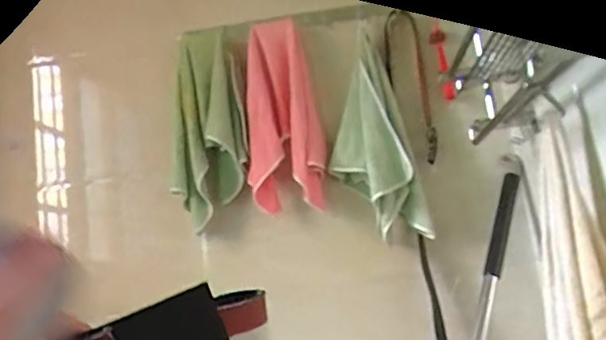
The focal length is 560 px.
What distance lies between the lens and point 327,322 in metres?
1.146

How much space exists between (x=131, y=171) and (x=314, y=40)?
1.132m

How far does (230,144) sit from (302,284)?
1.059 ft

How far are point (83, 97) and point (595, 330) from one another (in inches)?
74.98

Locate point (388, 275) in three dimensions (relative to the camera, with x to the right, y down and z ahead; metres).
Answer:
(0.170, 0.209, 1.105)

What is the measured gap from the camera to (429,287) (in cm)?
109.1

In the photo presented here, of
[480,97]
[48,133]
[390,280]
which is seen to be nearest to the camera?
[480,97]

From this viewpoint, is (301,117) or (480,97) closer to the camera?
(480,97)

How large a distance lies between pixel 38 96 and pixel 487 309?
182.0 cm

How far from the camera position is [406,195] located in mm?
1041

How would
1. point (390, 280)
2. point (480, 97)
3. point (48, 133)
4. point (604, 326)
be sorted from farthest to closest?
1. point (48, 133)
2. point (390, 280)
3. point (480, 97)
4. point (604, 326)

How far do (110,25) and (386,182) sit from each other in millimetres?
839

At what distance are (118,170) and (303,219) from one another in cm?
112.9

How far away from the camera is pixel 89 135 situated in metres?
2.093

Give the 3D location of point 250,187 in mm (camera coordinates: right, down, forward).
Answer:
(-105, 36, 1124)

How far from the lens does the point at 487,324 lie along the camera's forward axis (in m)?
1.095

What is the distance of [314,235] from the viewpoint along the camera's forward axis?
3.757 feet

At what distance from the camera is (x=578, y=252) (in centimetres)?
76.4

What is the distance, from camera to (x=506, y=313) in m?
1.052

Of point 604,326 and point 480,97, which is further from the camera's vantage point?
point 480,97

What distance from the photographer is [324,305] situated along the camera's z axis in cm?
115.0

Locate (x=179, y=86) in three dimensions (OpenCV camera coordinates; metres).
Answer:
(-0.261, -0.177, 1.175)

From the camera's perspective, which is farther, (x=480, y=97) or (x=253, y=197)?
(x=253, y=197)
